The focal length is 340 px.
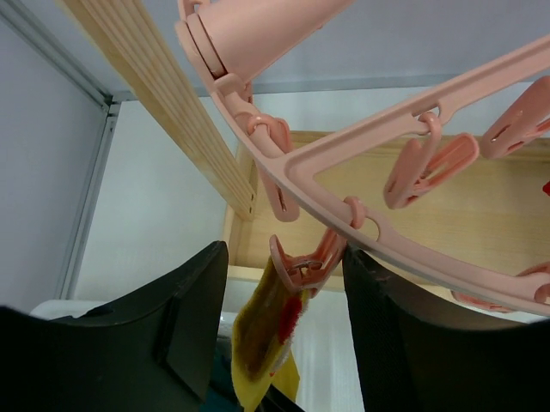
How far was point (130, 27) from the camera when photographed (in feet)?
0.684

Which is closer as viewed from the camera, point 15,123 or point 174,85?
point 174,85

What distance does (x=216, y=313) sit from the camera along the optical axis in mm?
130

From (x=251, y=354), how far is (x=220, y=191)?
274 mm

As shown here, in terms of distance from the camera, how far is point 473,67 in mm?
575

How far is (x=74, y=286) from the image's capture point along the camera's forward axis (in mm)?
571

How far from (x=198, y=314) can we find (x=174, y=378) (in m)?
0.023

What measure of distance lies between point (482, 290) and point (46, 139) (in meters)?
0.693

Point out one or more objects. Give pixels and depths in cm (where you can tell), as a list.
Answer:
- hanger ring [481, 81]
- mustard yellow sock [258, 339]: 16.9 cm
- pink clip [308, 262]: 14.9 cm
- upright post [163, 94]: 25.4 cm

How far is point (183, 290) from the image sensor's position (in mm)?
92

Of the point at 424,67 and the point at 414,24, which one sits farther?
the point at 424,67

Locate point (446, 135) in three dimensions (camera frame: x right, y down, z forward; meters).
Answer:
(0.273, -0.117, 0.544)

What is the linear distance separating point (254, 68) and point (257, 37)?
0.44 inches

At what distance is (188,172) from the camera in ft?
1.959

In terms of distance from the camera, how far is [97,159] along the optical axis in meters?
0.673

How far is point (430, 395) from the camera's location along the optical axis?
61 mm

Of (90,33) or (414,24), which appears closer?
(90,33)

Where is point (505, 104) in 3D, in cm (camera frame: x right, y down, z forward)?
(37.1, -16.8, 54.4)
